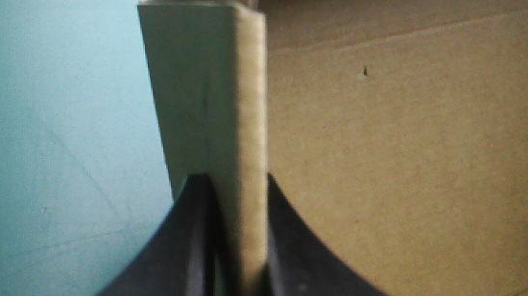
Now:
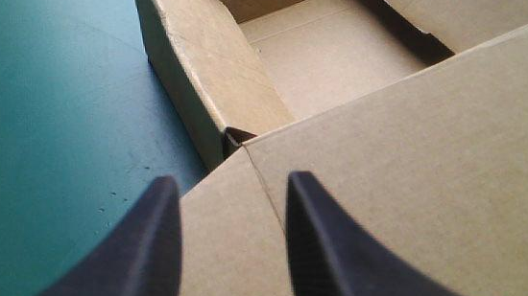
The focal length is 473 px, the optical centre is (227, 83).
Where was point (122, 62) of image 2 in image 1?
[63, 207]
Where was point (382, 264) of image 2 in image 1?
on the gripper
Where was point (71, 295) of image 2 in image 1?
on the gripper
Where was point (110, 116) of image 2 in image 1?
out of view
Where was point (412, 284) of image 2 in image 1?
on the gripper
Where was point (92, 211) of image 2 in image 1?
out of view
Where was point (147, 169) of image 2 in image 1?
out of view
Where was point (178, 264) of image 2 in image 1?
on the gripper
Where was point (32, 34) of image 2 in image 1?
out of view
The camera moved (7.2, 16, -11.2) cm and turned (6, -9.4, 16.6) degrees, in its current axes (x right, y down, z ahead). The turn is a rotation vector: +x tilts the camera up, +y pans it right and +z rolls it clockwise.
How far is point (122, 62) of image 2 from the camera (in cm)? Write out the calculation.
Match in image 1: (63, 207)
Lens distortion: small
With the camera's turn undone = (63, 207) rotated by (-6, 9.4, -16.6) degrees = (189, 287)
Shift in y = 287 - 62 = 225 px
Pixels from centre = 287 - 83 = 204 px
Depth = (focal length · move down - pixels from centre · move ahead) / shift = (473 · 16 - 204 · (-11.2)) / 225 = (7568 - (-2284.8)) / 225 = 9852.8 / 225 = 43.8 cm
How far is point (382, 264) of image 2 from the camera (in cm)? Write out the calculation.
Match in image 1: it moves with the camera, so can't triangulate
Depth ≈ 7.6 cm
